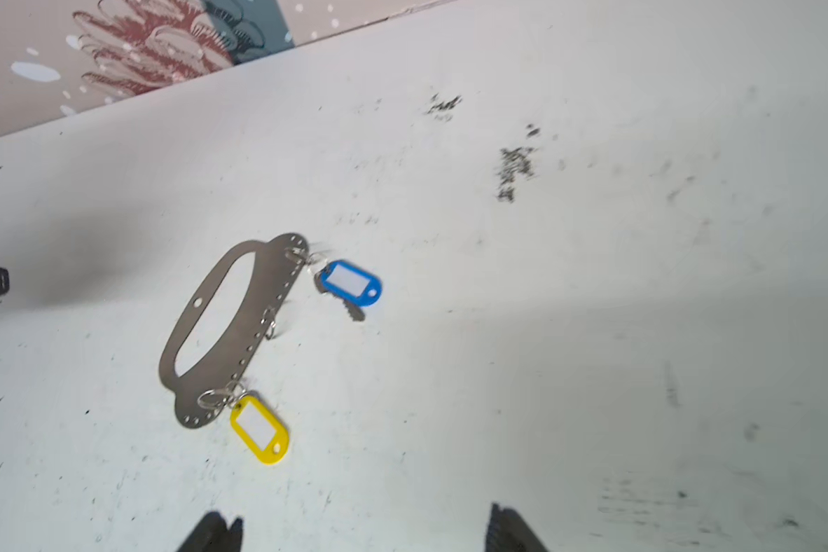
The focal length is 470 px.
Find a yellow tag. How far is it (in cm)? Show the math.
Pixel: (261, 431)
Edges: (236, 402), (283, 456)
Apparent span = sqrt((283 - 236)^2 + (456 - 402)^2) = 72 px
True span ≈ 4.7 cm
Depth = focal length * true span / apparent span = 470 * 4.7 / 72 = 30.7 cm
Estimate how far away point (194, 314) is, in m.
0.37
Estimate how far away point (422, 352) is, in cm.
28.6
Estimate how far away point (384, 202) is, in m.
0.36
